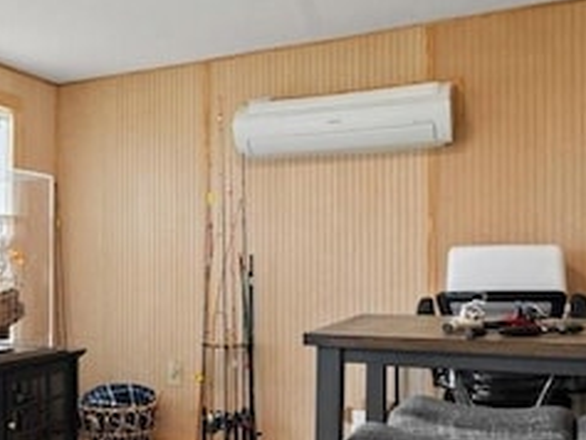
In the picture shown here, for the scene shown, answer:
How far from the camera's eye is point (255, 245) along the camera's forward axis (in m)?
4.43

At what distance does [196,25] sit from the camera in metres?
3.89

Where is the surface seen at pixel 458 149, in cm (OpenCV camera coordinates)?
(80, -35, 415)

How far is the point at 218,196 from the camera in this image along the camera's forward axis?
14.7ft

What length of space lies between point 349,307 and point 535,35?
5.35ft

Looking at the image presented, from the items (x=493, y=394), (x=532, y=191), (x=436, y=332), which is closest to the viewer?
(x=436, y=332)

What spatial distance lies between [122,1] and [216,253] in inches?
65.1

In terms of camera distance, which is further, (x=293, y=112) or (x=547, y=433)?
(x=293, y=112)

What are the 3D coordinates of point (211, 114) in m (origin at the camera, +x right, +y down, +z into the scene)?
(-0.51, -0.63, 4.52)

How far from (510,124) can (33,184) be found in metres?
2.51

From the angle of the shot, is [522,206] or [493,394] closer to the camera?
[493,394]

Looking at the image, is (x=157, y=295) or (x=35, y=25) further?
(x=157, y=295)

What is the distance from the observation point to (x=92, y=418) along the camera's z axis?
4.11 metres

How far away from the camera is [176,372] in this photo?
4.52 meters

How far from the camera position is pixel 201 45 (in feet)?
13.9

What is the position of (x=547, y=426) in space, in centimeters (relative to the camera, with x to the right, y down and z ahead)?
(68, 58, 227)

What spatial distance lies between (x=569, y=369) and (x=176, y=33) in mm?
2800

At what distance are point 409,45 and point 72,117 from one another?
2125 millimetres

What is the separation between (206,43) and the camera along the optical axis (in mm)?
4202

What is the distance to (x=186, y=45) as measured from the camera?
13.8 feet

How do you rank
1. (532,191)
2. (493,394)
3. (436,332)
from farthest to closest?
(532,191), (493,394), (436,332)

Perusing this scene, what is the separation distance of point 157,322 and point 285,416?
0.97m

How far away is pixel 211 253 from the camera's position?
4492 mm
